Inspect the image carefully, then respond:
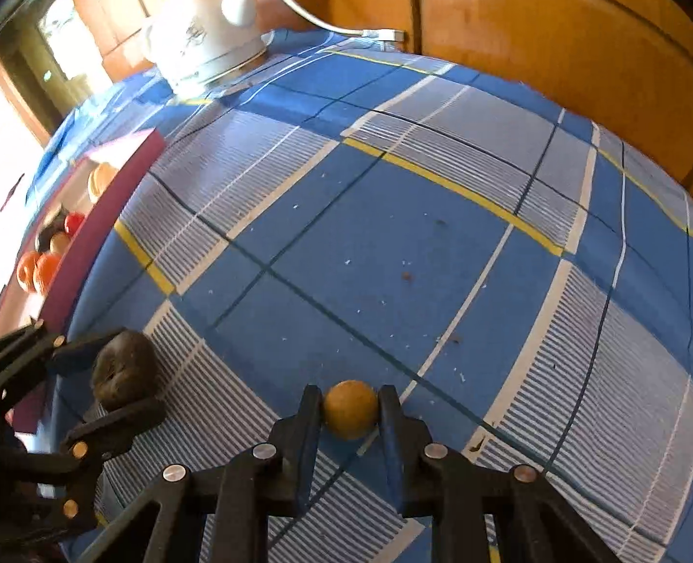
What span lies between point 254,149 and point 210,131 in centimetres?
6.8

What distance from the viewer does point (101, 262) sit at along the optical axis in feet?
0.531

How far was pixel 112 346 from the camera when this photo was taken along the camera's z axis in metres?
0.116

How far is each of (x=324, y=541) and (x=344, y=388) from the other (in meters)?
0.072

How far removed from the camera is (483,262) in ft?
0.484

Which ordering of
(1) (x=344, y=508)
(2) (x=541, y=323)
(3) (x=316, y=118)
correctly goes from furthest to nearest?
(3) (x=316, y=118) → (2) (x=541, y=323) → (1) (x=344, y=508)

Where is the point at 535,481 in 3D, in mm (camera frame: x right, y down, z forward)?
(51, 52, 54)

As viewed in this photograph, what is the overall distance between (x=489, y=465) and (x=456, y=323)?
6.9 cm

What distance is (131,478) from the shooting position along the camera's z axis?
105mm

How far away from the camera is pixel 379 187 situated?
0.179m

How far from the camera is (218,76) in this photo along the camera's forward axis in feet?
0.991

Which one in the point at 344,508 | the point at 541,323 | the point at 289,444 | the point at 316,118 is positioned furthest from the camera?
the point at 316,118

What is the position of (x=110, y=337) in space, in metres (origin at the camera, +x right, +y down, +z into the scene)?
(-0.128, 0.026, 0.123)

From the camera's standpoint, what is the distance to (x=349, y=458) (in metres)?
0.110

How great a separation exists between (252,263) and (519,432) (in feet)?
0.531

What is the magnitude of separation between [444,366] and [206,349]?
0.118m

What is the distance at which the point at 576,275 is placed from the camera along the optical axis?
13.5 cm

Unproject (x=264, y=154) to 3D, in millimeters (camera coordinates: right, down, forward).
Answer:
(-62, -98, 208)

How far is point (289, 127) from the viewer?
0.220 m

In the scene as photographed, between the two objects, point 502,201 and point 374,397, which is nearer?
point 374,397

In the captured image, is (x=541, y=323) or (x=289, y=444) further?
(x=541, y=323)

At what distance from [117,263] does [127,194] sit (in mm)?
84

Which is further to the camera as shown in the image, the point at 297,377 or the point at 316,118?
the point at 316,118
